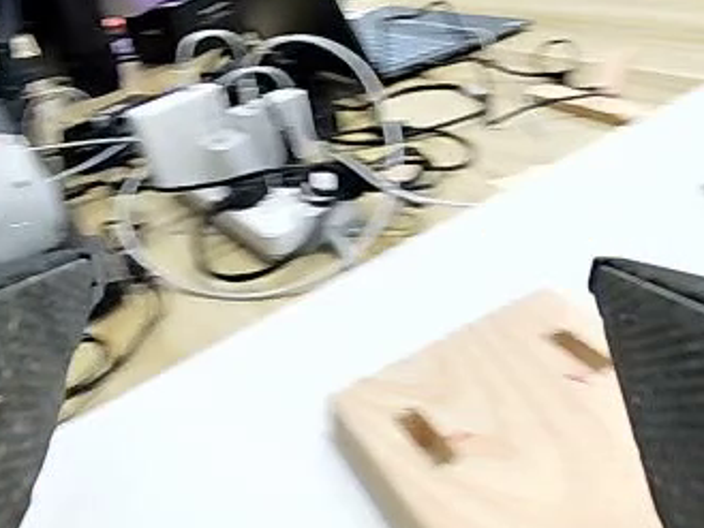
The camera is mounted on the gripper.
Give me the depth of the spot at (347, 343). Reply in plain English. 379 millimeters, roughly.
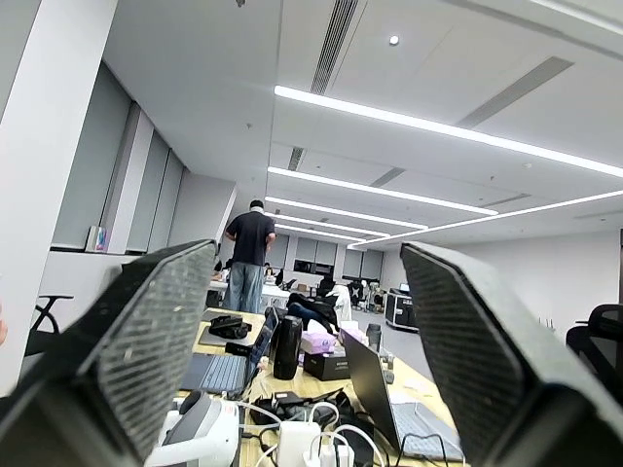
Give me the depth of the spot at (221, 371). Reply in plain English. 1012 millimeters, roughly.
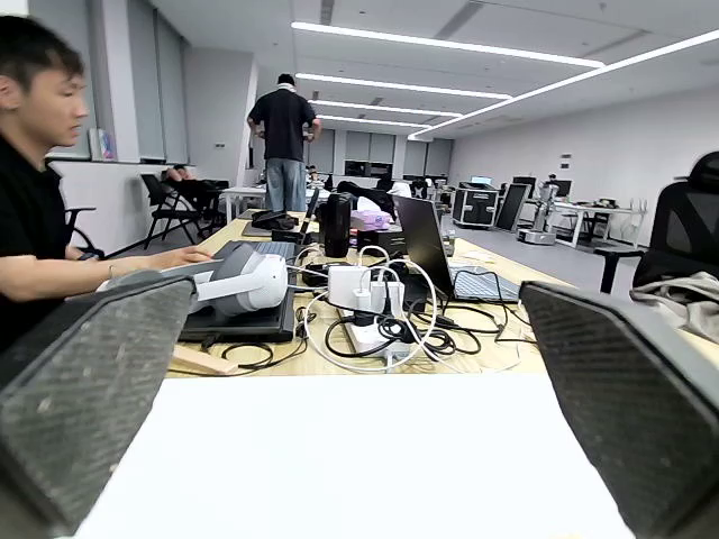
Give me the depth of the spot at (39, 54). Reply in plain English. 662 millimeters, roughly.
